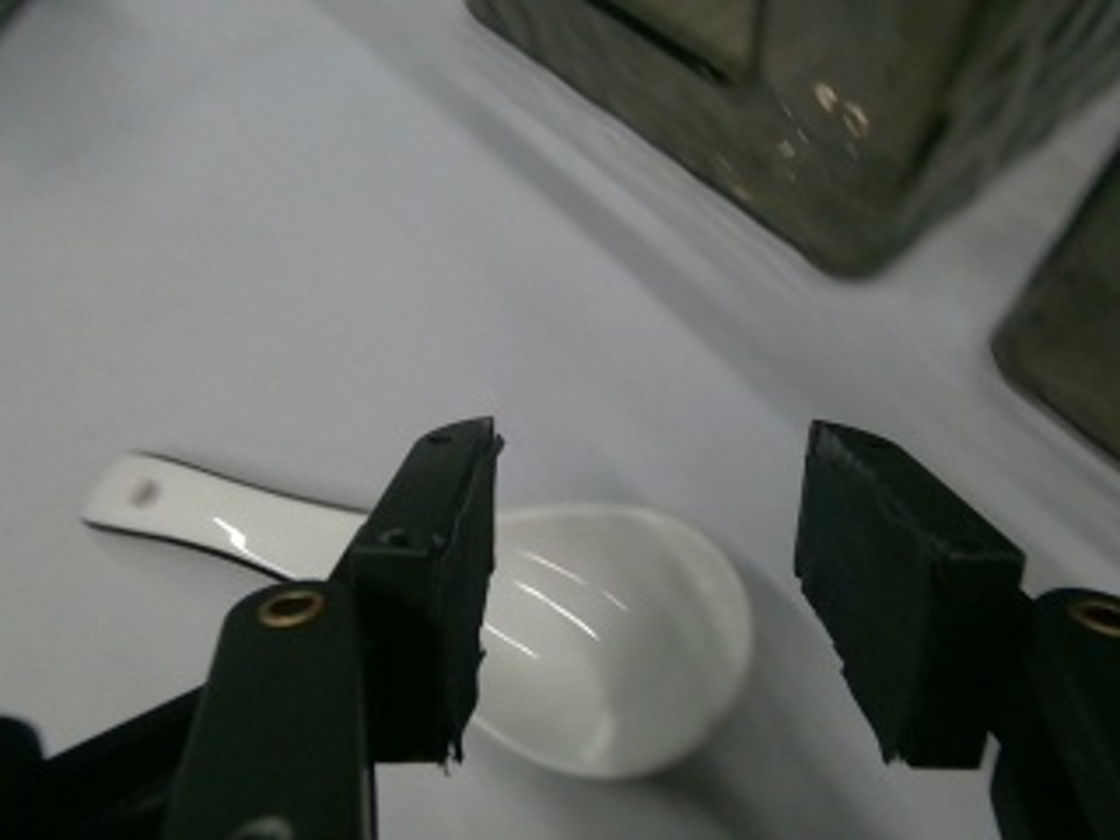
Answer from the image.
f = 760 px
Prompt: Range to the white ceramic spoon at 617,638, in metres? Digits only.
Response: 0.119

